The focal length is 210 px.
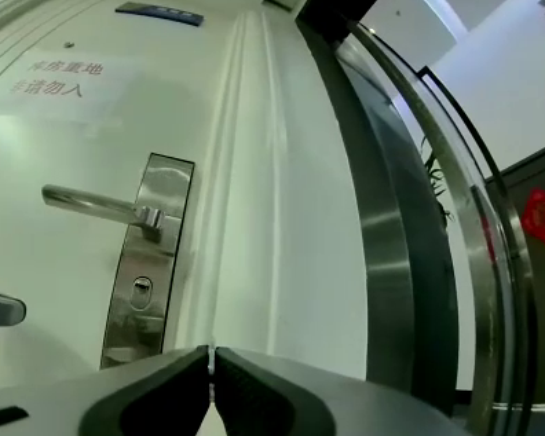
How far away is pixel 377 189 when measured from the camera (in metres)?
0.406

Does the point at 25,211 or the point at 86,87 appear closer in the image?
the point at 25,211

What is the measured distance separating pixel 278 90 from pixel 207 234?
35.4 centimetres

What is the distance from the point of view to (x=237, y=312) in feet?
0.687

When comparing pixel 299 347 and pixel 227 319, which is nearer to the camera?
pixel 227 319

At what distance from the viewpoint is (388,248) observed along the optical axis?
350 millimetres

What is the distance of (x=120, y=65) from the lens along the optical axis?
320 millimetres

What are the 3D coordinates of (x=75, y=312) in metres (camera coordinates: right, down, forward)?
(-0.216, 0.103, 0.148)

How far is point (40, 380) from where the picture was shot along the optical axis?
0.091m

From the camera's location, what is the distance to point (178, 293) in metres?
0.213

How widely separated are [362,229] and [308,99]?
0.343 m

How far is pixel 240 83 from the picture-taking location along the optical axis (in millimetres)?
397

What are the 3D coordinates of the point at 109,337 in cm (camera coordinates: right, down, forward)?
(-17.1, 12.9, 15.5)

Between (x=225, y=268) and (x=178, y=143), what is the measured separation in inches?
8.71

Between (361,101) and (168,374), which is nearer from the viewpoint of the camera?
(168,374)

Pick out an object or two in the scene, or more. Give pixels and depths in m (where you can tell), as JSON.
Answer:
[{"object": "plate", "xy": [153, 249], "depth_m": 0.216}, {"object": "metal-framed glass panel", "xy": [487, 234]}, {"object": "handle", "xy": [88, 201], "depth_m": 0.150}]

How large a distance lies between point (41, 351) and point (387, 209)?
21.71 inches

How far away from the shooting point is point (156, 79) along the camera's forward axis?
348 millimetres
